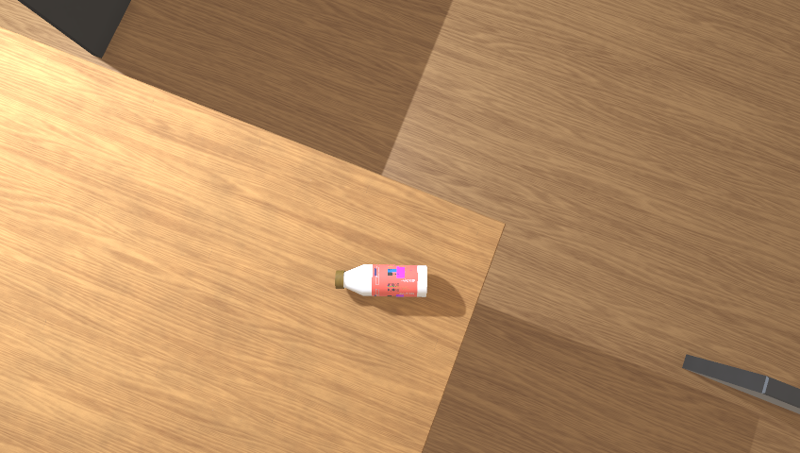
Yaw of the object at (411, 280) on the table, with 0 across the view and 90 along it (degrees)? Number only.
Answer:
1
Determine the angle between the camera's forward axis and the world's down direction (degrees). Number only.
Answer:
7
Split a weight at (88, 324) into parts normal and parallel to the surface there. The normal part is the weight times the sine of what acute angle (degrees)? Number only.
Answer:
90
